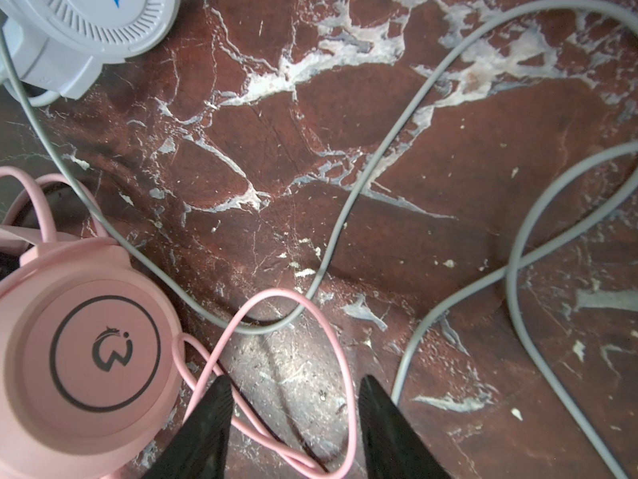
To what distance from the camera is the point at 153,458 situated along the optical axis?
18.7cm

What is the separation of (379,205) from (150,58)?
185 millimetres

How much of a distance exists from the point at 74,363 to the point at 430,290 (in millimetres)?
173

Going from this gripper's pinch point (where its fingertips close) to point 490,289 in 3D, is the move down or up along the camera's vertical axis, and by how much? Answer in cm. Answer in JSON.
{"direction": "up", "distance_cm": 2.5}

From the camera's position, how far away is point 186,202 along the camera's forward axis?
0.579 ft

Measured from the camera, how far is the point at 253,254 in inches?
6.63

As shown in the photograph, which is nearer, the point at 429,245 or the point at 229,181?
the point at 429,245

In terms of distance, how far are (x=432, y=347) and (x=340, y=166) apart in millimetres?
105

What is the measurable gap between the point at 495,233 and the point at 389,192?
5.4 cm

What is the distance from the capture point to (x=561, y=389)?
0.138 metres

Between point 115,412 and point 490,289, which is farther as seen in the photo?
point 490,289

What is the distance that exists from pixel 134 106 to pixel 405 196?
19.5cm

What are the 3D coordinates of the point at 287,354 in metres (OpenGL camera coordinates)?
(-0.020, -0.066, -0.166)

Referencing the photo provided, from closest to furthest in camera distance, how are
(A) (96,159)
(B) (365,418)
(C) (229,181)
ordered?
(B) (365,418) < (C) (229,181) < (A) (96,159)

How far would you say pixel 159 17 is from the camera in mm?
149

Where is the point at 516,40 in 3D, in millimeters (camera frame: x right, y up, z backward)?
(95, 91, -140)

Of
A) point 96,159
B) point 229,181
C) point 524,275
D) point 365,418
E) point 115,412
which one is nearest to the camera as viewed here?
point 365,418

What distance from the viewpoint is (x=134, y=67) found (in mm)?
181

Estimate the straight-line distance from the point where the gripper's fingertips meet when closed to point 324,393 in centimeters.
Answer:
7.8

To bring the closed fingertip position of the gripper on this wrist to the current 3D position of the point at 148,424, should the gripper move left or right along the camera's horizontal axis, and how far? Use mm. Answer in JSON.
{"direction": "left", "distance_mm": 73}

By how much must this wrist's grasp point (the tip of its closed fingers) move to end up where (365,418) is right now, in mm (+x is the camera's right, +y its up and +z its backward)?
(25, -5, 5)

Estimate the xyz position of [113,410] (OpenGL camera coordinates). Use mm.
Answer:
(-95, -73, -116)

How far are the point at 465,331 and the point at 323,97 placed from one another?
142 mm

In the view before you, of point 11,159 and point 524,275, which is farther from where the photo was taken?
point 11,159

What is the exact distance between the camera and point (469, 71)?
144 millimetres

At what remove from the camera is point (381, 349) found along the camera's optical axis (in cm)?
15.6

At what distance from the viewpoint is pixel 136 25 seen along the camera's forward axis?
0.474 ft
